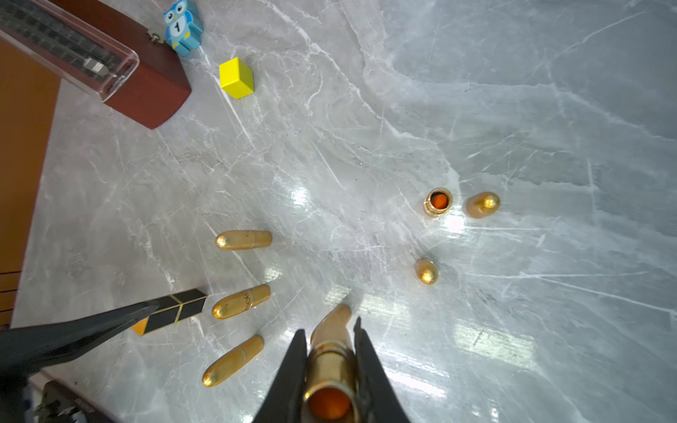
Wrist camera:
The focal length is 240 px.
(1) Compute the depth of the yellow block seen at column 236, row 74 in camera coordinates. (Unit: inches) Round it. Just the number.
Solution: 11
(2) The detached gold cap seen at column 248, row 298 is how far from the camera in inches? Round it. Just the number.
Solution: 9
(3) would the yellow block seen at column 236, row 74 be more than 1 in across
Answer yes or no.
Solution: yes
